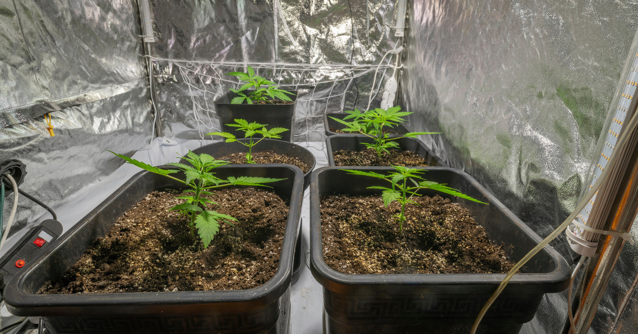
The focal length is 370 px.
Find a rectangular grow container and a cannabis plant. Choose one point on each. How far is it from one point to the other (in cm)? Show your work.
Rectangular grow container: at (362, 139), depth ≈ 84.3 cm
Cannabis plant: at (200, 189), depth ≈ 46.8 cm
Offset across the image ≈ 27.0 cm
Depth offset = 84.3 − 46.8 = 37.5 cm
Total distance = √(offset across the image² + depth offset²) = √(27.0² + 37.5²) = 46.2 cm
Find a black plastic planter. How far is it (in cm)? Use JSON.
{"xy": [262, 147], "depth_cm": 88.8}
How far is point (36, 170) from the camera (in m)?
0.72
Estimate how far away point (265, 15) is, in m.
1.10
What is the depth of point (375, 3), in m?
1.10
